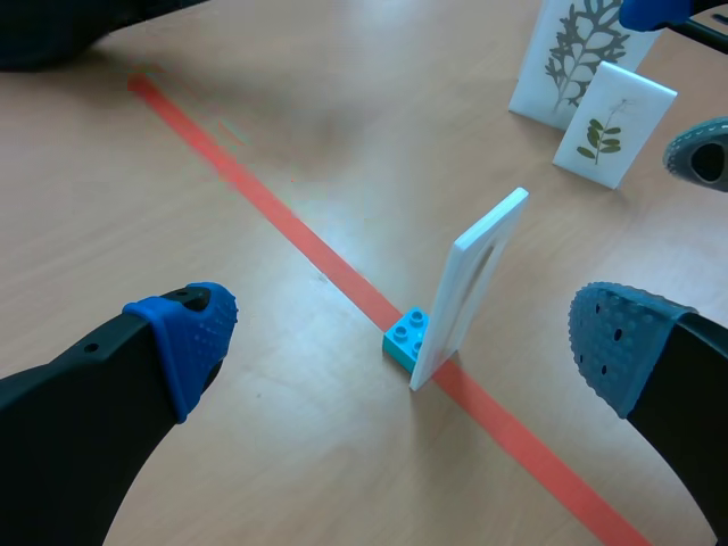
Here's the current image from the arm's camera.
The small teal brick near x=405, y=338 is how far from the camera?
Roughly 0.280 m.
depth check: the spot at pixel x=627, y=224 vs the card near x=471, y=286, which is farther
The spot at pixel x=627, y=224.
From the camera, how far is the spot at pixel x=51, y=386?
Roughly 0.064 m.
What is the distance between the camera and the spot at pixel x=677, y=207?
Roughly 0.389 m.
